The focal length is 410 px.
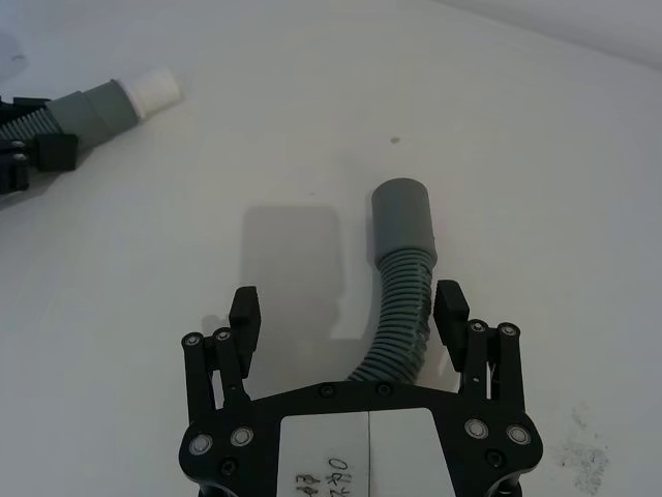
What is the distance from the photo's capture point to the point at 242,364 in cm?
14.3

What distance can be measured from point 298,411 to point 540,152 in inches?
7.42

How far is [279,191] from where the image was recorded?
0.201 m

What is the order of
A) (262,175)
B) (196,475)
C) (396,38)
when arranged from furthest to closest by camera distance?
(396,38)
(262,175)
(196,475)

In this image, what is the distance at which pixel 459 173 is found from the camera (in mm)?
210

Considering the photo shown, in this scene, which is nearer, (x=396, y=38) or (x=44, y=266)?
(x=44, y=266)

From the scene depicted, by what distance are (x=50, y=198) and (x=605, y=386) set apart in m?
0.262

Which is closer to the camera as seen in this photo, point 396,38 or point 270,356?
point 270,356

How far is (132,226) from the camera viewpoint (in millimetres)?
189

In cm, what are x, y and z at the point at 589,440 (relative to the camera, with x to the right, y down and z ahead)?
(9.8, 7.4, 15.5)

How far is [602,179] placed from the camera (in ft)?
0.693

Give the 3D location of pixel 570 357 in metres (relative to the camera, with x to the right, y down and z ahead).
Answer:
(0.099, 0.046, 0.168)

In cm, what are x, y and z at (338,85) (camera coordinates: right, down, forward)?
(0.3, -9.5, 23.5)

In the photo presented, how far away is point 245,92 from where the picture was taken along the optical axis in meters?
0.230

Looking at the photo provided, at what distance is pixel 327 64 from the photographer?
0.796 ft

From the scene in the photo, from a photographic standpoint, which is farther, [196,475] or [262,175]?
[262,175]

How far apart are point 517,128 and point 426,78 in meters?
0.061

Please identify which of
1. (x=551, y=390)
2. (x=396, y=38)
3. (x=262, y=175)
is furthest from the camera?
(x=396, y=38)

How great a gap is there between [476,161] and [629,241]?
0.083 meters

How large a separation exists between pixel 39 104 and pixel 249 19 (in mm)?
134

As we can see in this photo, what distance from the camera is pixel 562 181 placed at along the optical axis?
210mm

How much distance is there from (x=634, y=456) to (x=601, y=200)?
0.118 metres

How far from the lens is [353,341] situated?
6.65 inches
